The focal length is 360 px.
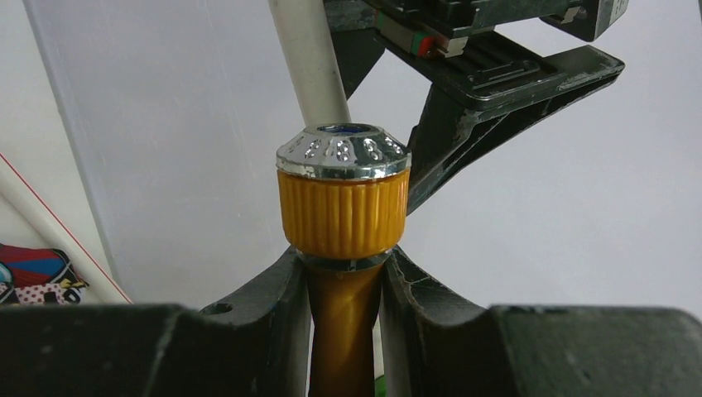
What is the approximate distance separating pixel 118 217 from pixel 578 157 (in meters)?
0.701

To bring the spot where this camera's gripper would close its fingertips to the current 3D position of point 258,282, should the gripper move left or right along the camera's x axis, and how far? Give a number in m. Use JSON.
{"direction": "left", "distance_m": 0.022}

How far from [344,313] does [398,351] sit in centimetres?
2.3

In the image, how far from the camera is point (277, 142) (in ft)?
1.751

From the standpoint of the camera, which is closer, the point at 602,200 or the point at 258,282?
the point at 258,282

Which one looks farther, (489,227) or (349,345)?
(489,227)

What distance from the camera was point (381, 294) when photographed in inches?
4.53

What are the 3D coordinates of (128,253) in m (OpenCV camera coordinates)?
(-0.341, 0.083, 0.549)

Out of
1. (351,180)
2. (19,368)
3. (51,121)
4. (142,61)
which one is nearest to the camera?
(19,368)

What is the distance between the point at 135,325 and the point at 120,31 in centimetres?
63.4

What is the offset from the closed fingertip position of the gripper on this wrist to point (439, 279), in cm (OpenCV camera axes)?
(14.0, 10.5, 40.0)

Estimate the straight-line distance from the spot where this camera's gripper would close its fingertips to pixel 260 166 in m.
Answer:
0.415

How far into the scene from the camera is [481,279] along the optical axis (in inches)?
21.59

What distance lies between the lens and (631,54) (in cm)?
51.7

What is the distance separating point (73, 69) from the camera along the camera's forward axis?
20.62 inches

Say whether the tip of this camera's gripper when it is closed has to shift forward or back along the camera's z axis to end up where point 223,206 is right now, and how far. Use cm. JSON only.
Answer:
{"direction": "forward", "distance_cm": 39.4}

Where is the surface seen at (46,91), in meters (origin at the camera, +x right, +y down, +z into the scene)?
(-0.416, -0.149, 0.487)

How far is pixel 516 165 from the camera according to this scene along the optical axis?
533 mm

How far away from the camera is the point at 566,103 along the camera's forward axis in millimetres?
158

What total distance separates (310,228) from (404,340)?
0.037m

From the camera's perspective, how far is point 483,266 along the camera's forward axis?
21.52 inches

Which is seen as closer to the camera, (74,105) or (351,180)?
(351,180)

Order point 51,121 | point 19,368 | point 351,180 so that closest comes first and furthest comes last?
point 19,368 → point 351,180 → point 51,121

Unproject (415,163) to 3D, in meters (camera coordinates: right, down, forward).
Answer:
(0.028, -0.015, 0.148)

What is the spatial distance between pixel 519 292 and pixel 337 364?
529 mm

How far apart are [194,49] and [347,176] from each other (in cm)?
53.4

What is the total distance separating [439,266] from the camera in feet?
1.798
